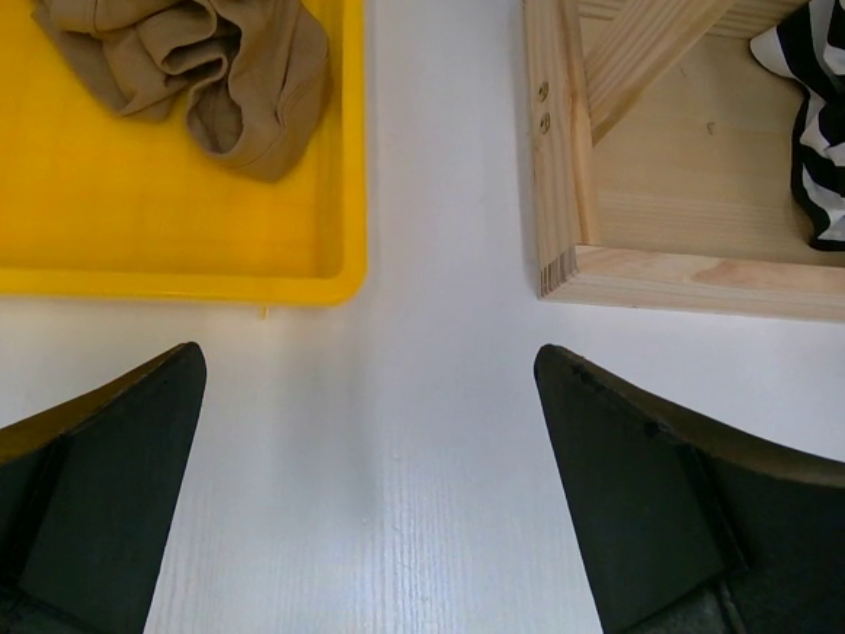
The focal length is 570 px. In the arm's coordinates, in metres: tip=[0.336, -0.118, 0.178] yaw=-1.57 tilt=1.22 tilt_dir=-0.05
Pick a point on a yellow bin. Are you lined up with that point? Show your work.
Yellow bin: at (48, 197)
Going straight down, the gripper lands at: (329, 430)
Error right in the picture ≈ -0.165 m
Error up in the picture ≈ 0.123 m
Picture right, in the arm's axes = (cos(yaw), sin(yaw)) = (cos(-1.57), sin(-1.57)) = (0.001, -1.000)
Picture up, in the arm's axes = (-sin(yaw), cos(yaw)) = (1.000, 0.001)
Move = error right × picture right + error up × picture up = -0.165 × (0.001, -1.000) + 0.123 × (1.000, 0.001) = (0.123, 0.165) m
Target = tip + move = (0.336, -0.118) + (0.123, 0.165) = (0.459, 0.047) m
Distance to move = √(0.123² + 0.165²) = 0.206 m
Lined up (within 0.02 m)? 0.206 ≥ 0.02, so no
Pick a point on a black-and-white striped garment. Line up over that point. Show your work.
Black-and-white striped garment: at (805, 51)
Going straight down, the gripper lands at: (329, 430)
Error right in the picture ≈ 0.314 m
Error up in the picture ≈ 0.261 m
Picture right, in the arm's axes = (cos(yaw), sin(yaw)) = (cos(-1.57), sin(-1.57)) = (0.001, -1.000)
Picture up, in the arm's axes = (-sin(yaw), cos(yaw)) = (1.000, 0.001)
Move = error right × picture right + error up × picture up = 0.314 × (0.001, -1.000) + 0.261 × (1.000, 0.001) = (0.261, -0.314) m
Target = tip + move = (0.336, -0.118) + (0.261, -0.314) = (0.597, -0.432) m
Distance to move = √(0.261² + (-0.314)²) = 0.408 m
Lined up to begin with (within 0.02 m)? 0.408 ≥ 0.02, so no
